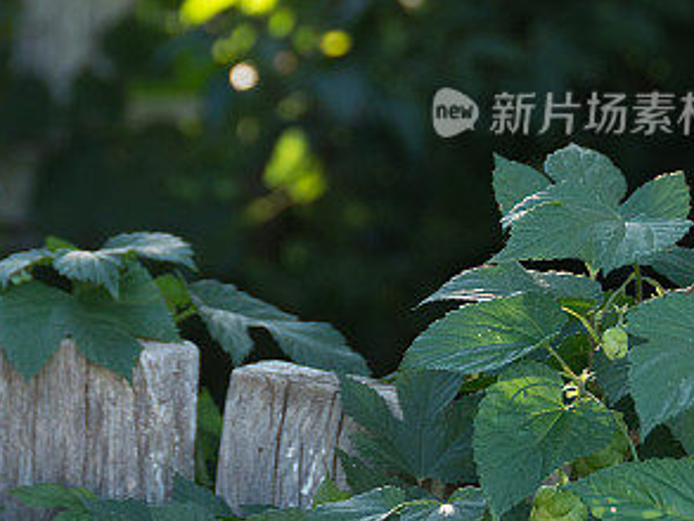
Tell me if the spot at (515, 335) is nearer to the camera than 20 inches. Nope.
Depth check: is the fence post at pixel (280, 434) in front of the spot at (562, 517) from the camera's point of view? Nope.
How much distance separates the camera from the spot at (685, 370)? Measure in inches. Leave out the unit. 40.4
So how far away from us is the spot at (524, 444) in this picture? Measure in inches. Leave out the unit. 41.5
